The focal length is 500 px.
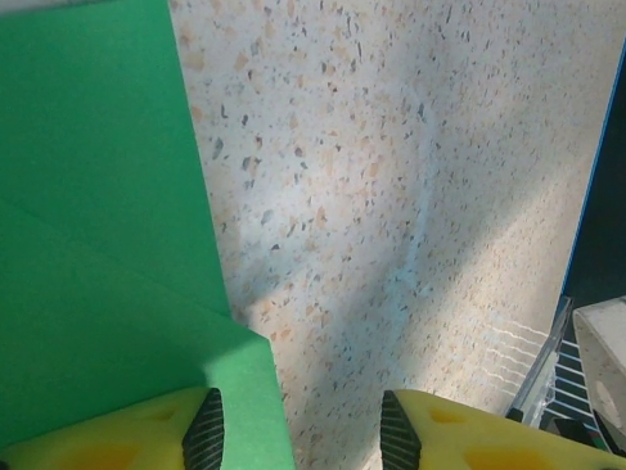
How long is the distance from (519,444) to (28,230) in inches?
2.77

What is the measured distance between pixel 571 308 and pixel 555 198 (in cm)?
31.2

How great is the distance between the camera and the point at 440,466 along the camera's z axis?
6.3cm

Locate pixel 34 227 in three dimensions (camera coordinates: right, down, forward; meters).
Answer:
(-0.035, -0.001, 0.060)

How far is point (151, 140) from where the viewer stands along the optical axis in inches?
2.80

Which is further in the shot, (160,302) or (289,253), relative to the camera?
(289,253)

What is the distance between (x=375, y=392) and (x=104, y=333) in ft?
0.403

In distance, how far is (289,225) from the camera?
108 mm

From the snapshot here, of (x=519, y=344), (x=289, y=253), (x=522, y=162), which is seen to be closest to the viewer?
(x=289, y=253)

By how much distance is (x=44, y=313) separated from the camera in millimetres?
64

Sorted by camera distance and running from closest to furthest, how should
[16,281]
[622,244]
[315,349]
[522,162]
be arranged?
[16,281] → [315,349] → [522,162] → [622,244]

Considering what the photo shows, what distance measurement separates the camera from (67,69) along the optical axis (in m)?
0.059

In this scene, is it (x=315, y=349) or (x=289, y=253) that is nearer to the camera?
(x=289, y=253)

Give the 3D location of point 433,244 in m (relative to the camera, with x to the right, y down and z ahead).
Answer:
(0.044, 0.003, 0.183)

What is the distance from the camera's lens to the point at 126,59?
0.213ft

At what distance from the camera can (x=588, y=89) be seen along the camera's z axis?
0.351 metres

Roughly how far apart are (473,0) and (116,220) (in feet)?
0.441

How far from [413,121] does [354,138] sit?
0.031m

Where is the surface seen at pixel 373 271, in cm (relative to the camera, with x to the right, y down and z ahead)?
(1.8, 1.1, 14.8)

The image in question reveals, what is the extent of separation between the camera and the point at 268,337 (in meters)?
0.112

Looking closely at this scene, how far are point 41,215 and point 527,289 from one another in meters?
0.363

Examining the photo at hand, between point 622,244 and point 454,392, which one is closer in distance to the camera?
point 454,392

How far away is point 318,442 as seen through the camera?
0.148 m
